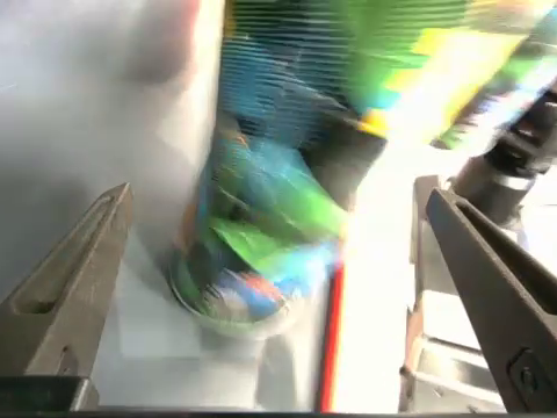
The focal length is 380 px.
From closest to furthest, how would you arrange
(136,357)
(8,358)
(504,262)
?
(8,358), (504,262), (136,357)

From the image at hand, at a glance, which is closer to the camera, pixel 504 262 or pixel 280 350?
pixel 504 262

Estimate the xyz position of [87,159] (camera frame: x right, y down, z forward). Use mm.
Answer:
(-105, -27, 201)

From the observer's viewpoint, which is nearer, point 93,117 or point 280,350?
point 280,350

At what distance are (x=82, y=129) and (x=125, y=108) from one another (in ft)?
0.106

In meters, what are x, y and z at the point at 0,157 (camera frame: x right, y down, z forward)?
(-0.143, -0.027, 0.185)

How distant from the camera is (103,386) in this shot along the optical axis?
138 millimetres

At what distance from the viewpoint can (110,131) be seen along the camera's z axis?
21.9cm

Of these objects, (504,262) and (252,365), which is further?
(252,365)

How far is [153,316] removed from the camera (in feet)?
0.525

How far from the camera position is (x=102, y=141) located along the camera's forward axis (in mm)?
212

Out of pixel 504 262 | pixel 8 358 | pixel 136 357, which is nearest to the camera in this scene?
pixel 8 358

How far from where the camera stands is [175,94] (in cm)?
25.6

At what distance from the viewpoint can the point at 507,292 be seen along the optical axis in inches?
3.49

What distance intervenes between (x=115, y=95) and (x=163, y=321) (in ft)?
0.508

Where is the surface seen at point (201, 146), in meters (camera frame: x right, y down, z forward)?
(-0.048, -0.039, 0.234)

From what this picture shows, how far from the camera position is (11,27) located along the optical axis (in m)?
0.249

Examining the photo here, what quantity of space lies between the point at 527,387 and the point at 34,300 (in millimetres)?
106

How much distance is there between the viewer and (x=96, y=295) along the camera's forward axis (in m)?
0.094

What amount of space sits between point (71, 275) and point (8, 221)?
11.5 cm

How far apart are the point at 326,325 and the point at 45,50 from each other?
250 millimetres

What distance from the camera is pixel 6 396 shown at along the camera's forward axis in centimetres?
5.8

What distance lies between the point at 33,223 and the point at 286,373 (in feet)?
0.442
